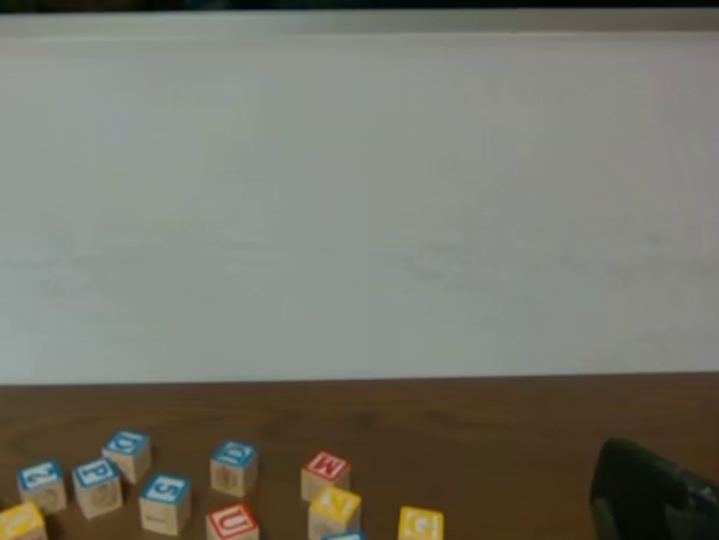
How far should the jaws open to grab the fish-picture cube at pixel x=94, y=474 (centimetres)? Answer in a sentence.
The fish-picture cube at pixel x=94, y=474 is approximately 3.4 centimetres in width.
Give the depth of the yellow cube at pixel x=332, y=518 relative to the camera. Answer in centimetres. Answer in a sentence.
The camera is separated from the yellow cube at pixel x=332, y=518 by 43.0 centimetres.
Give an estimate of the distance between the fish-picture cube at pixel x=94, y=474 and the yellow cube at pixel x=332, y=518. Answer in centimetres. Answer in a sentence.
The estimated distance from the yellow cube at pixel x=332, y=518 to the fish-picture cube at pixel x=94, y=474 is 19.0 centimetres.
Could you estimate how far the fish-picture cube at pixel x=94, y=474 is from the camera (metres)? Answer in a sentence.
The camera is separated from the fish-picture cube at pixel x=94, y=474 by 0.472 metres.
